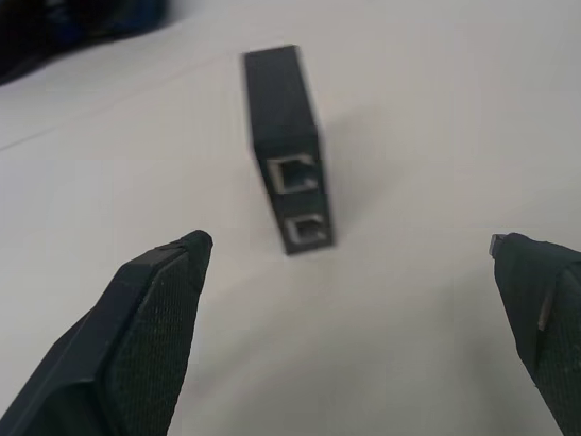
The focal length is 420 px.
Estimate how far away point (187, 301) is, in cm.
8.6
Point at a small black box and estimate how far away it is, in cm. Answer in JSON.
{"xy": [286, 136], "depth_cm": 11.0}
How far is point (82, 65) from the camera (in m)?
0.256
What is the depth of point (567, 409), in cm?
7.0
